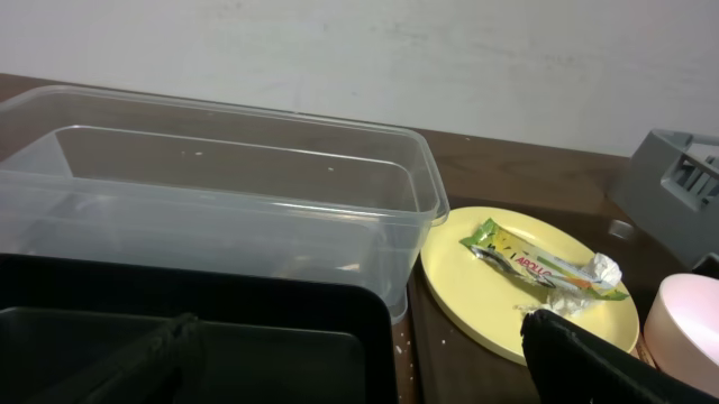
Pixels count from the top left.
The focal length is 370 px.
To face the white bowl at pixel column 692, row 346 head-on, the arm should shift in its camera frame down.
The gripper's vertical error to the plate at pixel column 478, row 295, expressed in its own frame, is 0.138m down.
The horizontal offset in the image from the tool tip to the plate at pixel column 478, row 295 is 0.100m to the right.
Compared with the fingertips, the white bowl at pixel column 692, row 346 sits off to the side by 0.225m to the right.
